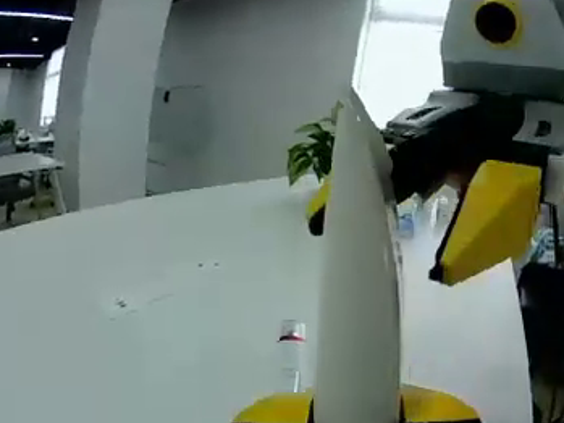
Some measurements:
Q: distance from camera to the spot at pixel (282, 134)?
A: Roughly 2.85 meters.
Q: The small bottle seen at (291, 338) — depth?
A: Roughly 0.39 meters.
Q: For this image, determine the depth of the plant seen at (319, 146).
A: Roughly 1.12 meters.
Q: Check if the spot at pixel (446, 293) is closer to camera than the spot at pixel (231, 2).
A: Yes.
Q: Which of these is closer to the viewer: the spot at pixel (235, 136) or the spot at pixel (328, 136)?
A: The spot at pixel (328, 136).
